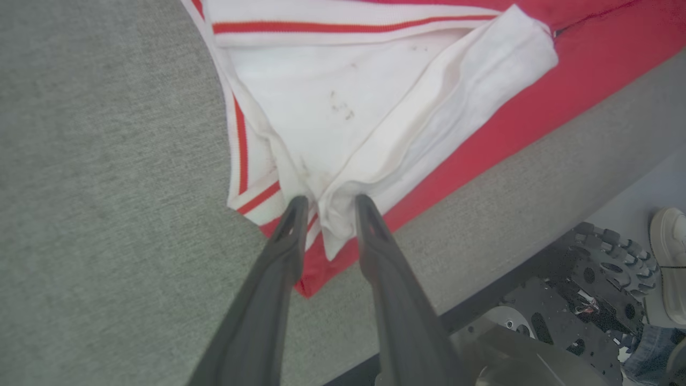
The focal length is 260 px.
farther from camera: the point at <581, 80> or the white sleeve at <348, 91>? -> point at <581, 80>
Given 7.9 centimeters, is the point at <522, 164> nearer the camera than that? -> No
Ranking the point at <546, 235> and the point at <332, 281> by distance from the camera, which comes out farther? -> point at <546, 235>
